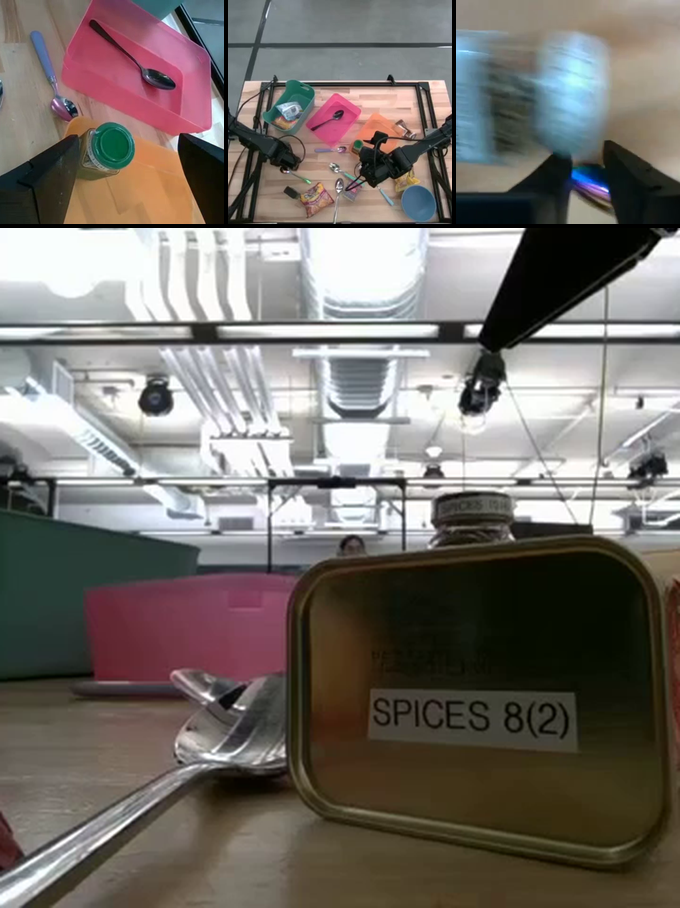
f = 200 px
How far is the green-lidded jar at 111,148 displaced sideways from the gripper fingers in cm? Left by 1.4 centimetres.
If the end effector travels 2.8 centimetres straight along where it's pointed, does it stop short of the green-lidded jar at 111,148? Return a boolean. True
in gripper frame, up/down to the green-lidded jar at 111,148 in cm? Down by 4.1 centimetres.
